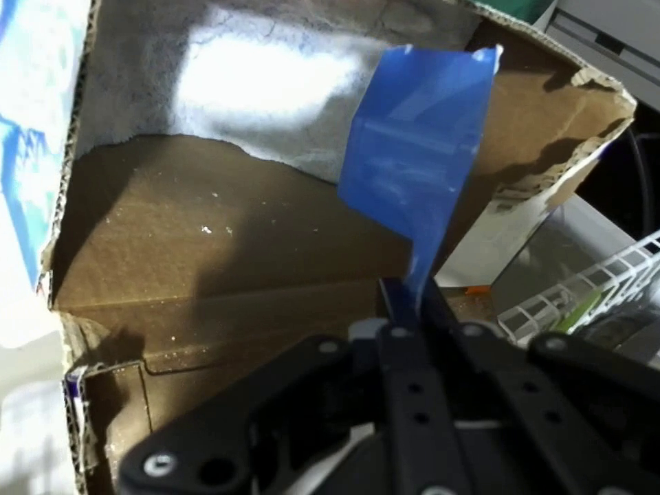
the depth at the brown cardboard box at 232,220? Roughly is fine.
It's about 319 mm away.
Tell me the distance from the viewpoint to the surface at 339,36. Roughly is fine.
Somewhere near 372 mm.
Measure the straight-line distance from the brown cardboard box at 232,220 to the surface at 654,69. Roughly is fine.
Best guess: 1716 mm.
How far off is the surface at 104,403 from the surface at 339,36? Roughly is fine.
299 mm
From the camera, how far is the surface at 425,277? Roughly is fine.
About 156 mm from the camera.
What's the z-distance of the surface at 634,386 from the camera? Roughly is fine.
The surface at 634,386 sits about 106 mm away.
